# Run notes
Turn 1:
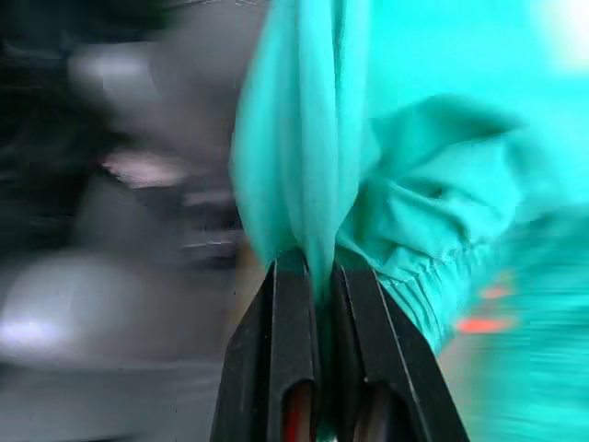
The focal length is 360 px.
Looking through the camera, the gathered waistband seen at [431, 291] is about 10 cm away.
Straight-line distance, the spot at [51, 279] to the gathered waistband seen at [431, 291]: 29 cm.
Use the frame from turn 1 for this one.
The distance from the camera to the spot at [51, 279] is 28 cm.
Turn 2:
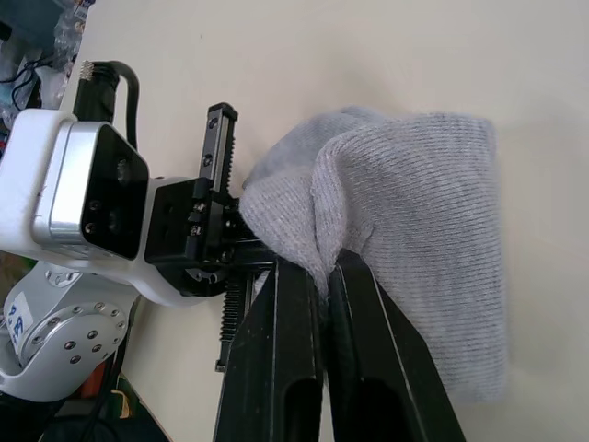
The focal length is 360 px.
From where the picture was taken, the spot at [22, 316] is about 19 cm away.
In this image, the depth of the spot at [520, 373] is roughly 11 cm.
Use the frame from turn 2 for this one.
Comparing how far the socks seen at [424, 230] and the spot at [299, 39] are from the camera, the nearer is the socks seen at [424, 230].
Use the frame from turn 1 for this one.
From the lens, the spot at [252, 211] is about 10 cm away.
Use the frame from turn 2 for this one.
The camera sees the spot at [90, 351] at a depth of 21 cm.
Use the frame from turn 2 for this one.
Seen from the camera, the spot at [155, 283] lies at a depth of 16 cm.
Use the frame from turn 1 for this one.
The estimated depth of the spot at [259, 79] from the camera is 9 cm.
